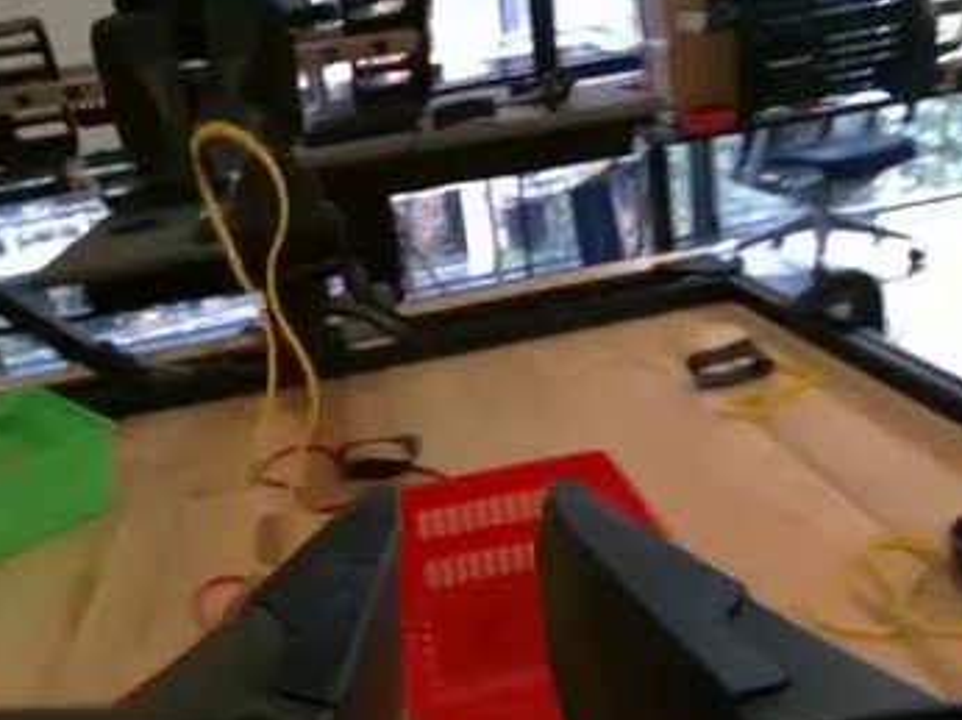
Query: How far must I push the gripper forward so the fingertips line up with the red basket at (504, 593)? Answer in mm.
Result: 268 mm
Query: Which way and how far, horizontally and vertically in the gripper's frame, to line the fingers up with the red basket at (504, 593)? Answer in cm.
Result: right 4 cm; down 19 cm
